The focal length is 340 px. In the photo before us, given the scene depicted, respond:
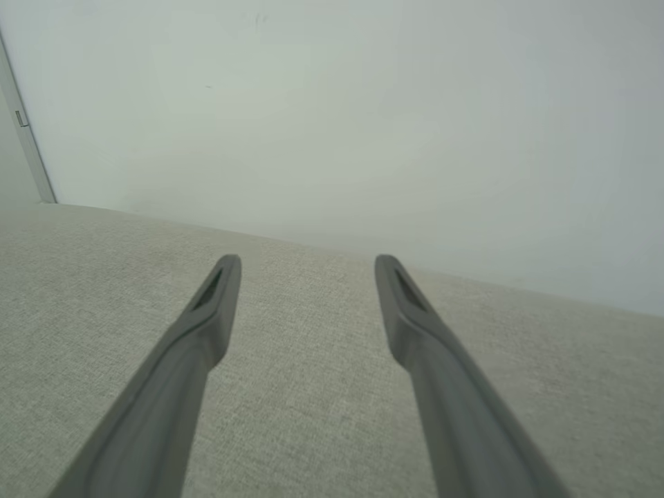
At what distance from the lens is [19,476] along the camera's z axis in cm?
13.7

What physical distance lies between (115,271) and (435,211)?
16.30 inches

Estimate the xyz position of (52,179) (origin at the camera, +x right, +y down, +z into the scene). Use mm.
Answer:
(-710, -178, 783)

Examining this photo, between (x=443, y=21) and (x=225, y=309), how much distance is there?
0.46m

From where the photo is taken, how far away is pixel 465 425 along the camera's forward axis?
0.06 metres

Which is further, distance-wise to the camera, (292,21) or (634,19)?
(292,21)

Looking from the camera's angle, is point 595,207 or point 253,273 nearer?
point 253,273

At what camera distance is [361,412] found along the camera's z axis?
0.595ft

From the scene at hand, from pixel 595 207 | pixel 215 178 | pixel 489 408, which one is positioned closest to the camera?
pixel 489 408

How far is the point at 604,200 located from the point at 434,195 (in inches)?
7.86

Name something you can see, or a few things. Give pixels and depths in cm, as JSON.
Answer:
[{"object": "wall", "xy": [345, 103], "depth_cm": 48.1}]

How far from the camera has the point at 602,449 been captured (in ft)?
0.56

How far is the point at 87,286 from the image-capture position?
0.27m

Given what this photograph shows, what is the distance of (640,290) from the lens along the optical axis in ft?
1.50

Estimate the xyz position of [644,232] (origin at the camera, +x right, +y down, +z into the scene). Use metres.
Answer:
(0.384, -0.021, 0.429)

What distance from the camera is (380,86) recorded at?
1.503ft

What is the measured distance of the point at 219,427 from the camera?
0.17 meters

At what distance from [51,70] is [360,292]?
814 mm
